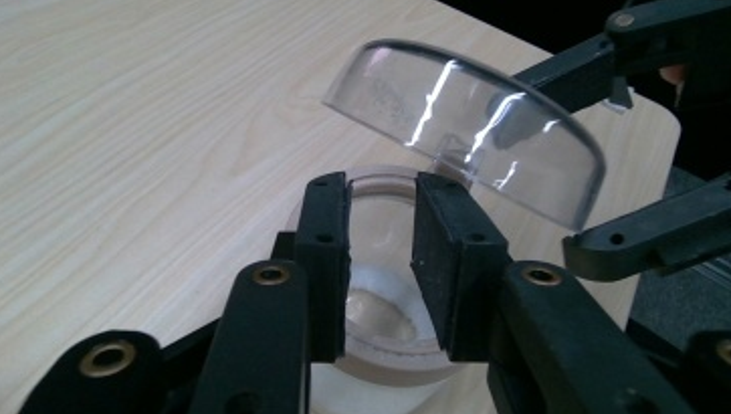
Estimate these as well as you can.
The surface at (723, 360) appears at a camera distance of 6 cm.
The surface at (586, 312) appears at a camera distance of 7 cm.
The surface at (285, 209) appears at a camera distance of 26 cm.
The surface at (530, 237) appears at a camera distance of 28 cm.
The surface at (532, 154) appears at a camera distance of 10 cm.
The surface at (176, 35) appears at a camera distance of 35 cm.
